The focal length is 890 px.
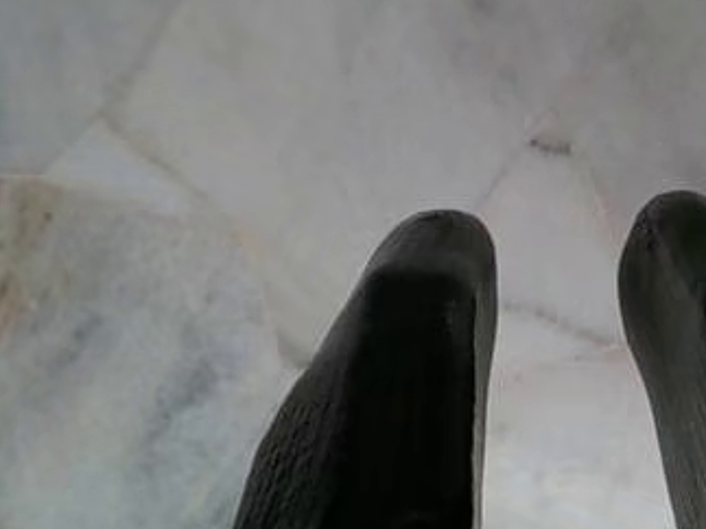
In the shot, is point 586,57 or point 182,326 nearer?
point 586,57

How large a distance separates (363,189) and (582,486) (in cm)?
29.3

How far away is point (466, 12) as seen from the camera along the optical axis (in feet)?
2.220

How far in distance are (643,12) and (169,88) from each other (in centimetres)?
41.5

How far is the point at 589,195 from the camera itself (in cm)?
65.7

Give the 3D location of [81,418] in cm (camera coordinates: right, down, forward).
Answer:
(-24.4, 13.9, 88.0)

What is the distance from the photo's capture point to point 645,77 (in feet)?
2.060

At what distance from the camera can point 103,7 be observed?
0.824 m

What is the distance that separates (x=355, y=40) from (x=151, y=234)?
0.258 metres

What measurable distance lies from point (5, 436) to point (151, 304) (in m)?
0.214

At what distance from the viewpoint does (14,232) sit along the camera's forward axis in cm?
88.8

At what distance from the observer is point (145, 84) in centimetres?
81.0

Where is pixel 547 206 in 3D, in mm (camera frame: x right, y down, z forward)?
(150, -45, 671)

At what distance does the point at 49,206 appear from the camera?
0.869 metres

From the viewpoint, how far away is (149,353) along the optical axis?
2.756 ft

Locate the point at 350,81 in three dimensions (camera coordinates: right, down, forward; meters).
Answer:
(-0.001, -0.150, 0.725)

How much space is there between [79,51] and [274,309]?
0.302 m

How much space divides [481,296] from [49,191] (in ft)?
2.750

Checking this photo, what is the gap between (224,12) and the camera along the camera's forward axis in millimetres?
768
